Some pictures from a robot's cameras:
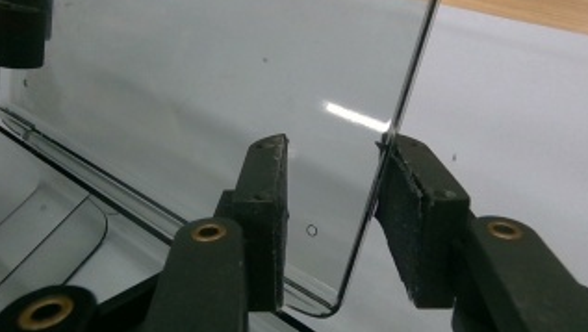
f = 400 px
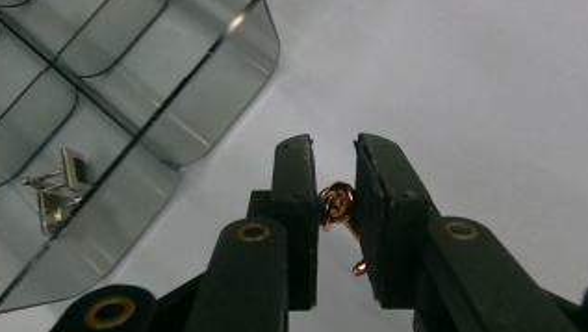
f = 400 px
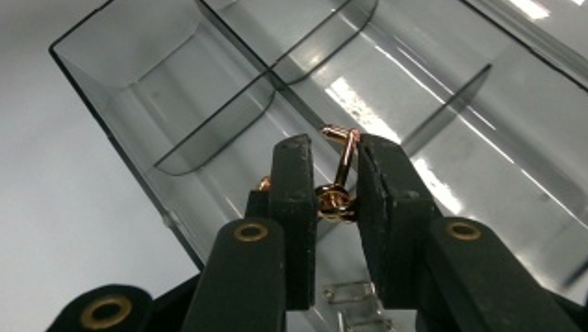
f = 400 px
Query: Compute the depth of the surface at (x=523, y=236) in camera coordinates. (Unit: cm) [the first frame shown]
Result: 6.7
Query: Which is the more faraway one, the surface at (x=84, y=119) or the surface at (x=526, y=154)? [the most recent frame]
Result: surface at (x=84, y=119)
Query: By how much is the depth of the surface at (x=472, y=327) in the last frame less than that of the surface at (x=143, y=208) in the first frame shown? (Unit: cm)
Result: 8.5
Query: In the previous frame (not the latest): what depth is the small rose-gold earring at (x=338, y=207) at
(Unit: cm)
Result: 9.0
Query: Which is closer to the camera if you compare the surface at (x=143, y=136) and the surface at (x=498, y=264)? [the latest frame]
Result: surface at (x=498, y=264)
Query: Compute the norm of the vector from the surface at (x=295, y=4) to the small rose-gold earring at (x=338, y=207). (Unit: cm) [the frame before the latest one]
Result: 11.2
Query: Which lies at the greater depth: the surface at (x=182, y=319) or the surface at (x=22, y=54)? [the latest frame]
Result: surface at (x=22, y=54)
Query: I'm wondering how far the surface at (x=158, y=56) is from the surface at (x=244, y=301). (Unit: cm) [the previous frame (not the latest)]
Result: 14.5
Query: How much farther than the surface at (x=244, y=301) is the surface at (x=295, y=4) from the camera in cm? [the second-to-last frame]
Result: 11.6
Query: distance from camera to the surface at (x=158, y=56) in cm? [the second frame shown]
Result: 17.3
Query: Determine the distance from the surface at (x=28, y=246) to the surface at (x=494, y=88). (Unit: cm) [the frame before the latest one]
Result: 19.3
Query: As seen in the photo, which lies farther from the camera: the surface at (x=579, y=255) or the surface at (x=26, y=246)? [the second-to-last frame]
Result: surface at (x=26, y=246)
